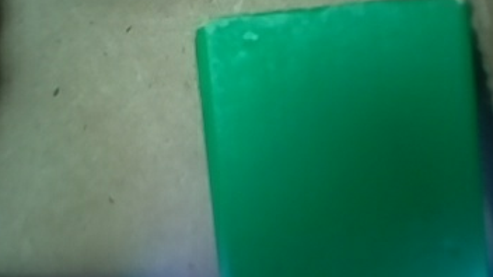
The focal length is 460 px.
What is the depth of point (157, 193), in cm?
6.3
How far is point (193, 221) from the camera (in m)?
0.06
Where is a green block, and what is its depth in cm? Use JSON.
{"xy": [345, 232], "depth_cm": 5.5}
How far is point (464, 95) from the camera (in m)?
0.06
